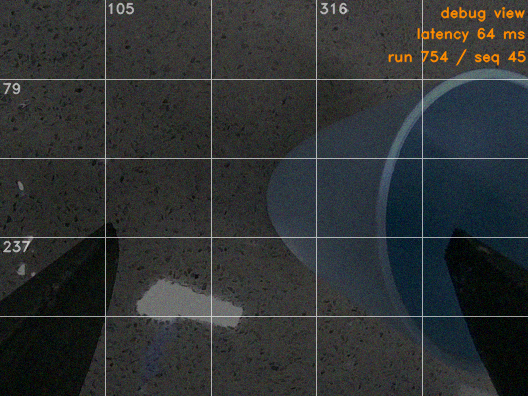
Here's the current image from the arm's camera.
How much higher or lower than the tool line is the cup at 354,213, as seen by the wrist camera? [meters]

0.010 m up.

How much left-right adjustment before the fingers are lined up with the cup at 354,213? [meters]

0.016 m right.

